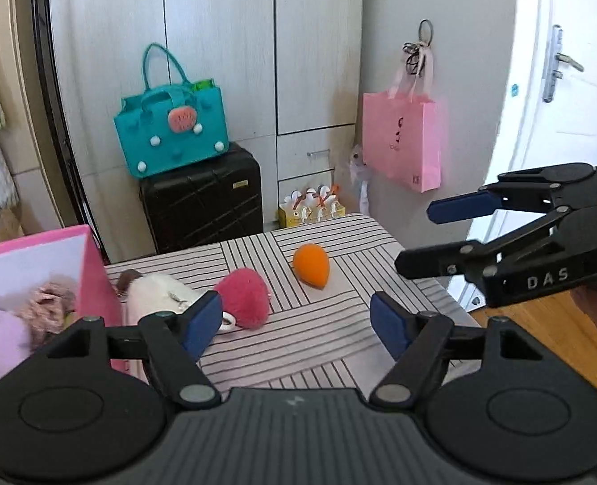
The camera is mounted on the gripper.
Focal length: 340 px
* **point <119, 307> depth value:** 12.1 in
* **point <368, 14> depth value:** 37.7 in
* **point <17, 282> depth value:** 9.7 in
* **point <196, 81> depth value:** 34.3 in
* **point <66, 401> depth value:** 1.8 in
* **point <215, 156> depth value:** 34.3 in
